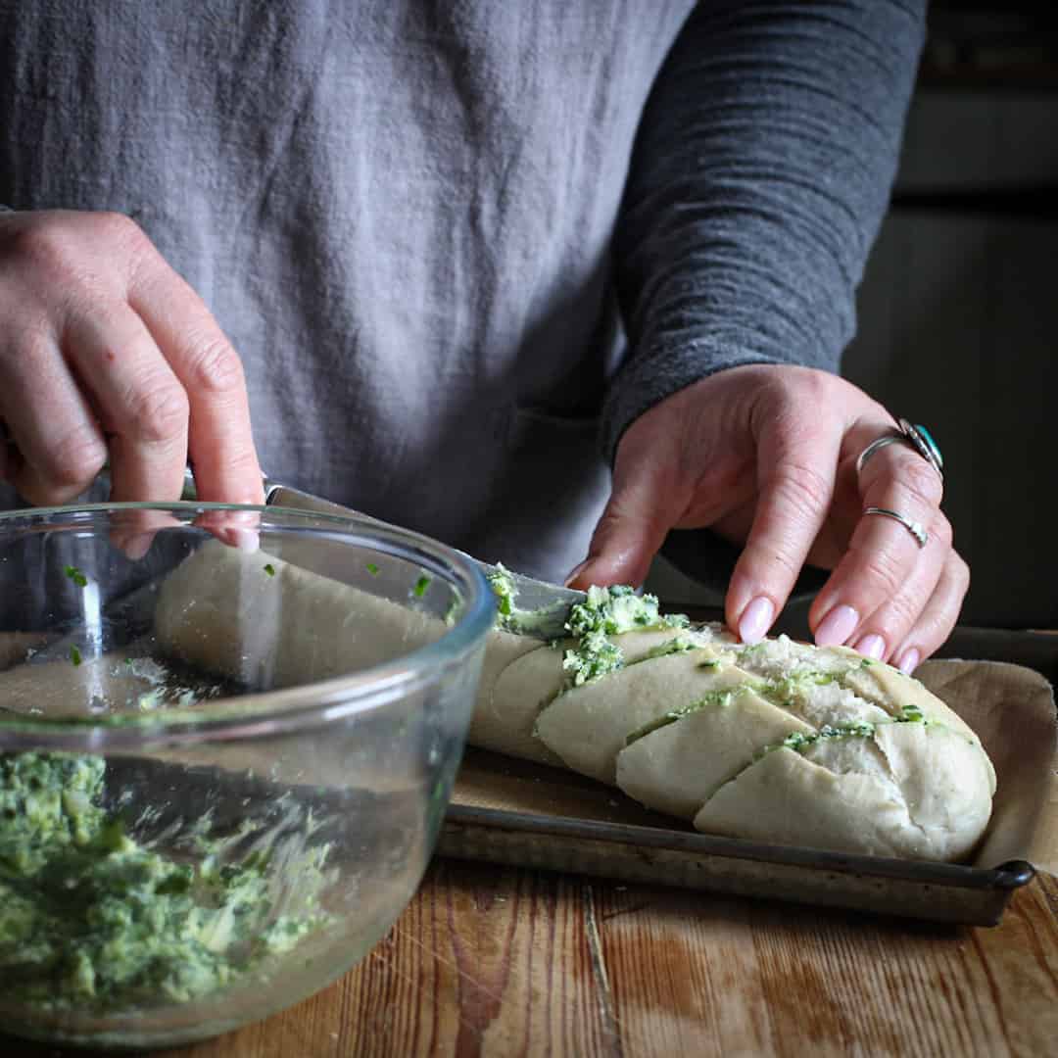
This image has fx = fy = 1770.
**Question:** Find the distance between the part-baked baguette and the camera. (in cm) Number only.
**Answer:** 52.7

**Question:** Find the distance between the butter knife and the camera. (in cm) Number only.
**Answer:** 56.9

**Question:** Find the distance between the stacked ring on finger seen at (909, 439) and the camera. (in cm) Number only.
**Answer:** 60.4

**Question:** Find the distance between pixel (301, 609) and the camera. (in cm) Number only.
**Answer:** 49.0

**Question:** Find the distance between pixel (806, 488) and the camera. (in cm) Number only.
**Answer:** 58.1

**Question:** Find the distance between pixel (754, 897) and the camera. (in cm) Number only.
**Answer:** 47.0

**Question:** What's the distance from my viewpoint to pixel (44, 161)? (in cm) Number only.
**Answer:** 63.2

